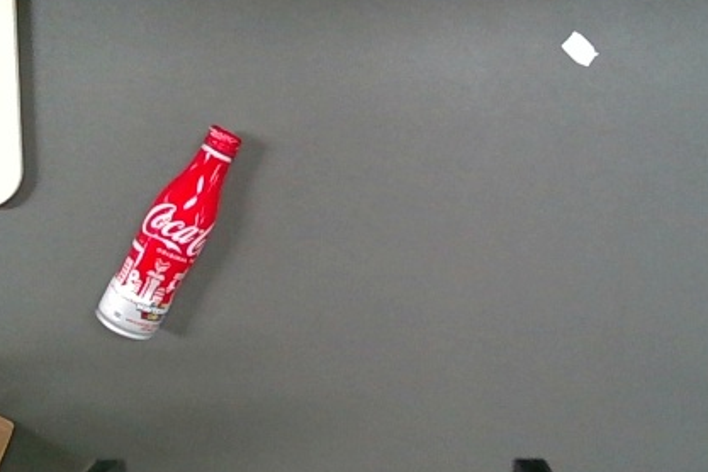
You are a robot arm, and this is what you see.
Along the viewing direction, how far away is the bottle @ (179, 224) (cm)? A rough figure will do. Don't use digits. fifty-two centimetres
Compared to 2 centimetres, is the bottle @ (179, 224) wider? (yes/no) yes
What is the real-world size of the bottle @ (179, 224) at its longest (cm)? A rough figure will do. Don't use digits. nineteen centimetres
